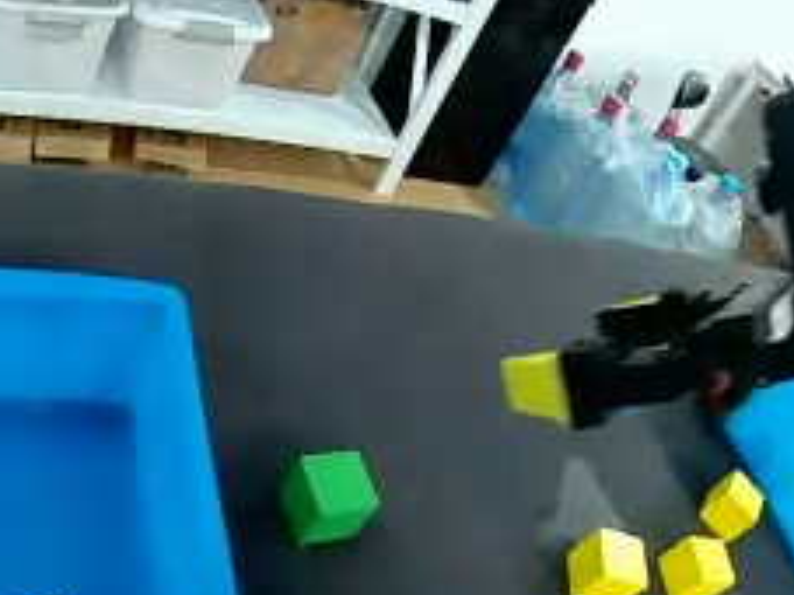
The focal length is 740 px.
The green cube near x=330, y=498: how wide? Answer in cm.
4.2 cm.
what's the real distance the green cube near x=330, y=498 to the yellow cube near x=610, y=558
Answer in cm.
15.1 cm.
